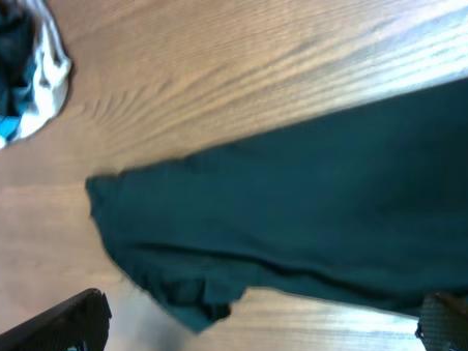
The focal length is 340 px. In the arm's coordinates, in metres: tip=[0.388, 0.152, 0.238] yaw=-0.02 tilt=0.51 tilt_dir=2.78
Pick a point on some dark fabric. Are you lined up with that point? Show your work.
Dark fabric: pixel (410, 197)
Spot straight below the gripper: (390, 162)
Gap right in the image: about 0.021 m
Gap up in the image: about -0.031 m
Image right, in the arm's axes = (cos(yaw), sin(yaw)) = (cos(-0.02), sin(-0.02)) = (1.000, -0.020)
Image up, in the arm's axes = (-sin(yaw), cos(yaw)) = (0.020, 1.000)
Move = gap right * image right + gap up * image up = 0.021 * (1.000, -0.020) + (-0.031) * (0.020, 1.000) = (0.020, -0.031) m
Target = tip + move = (0.388, 0.152) + (0.020, -0.031) = (0.408, 0.121) m
Length of the move = sqrt(0.020^2 + (-0.031)^2) = 0.037 m
Lined up (within 0.02 m)? 0.037 >= 0.02, so no
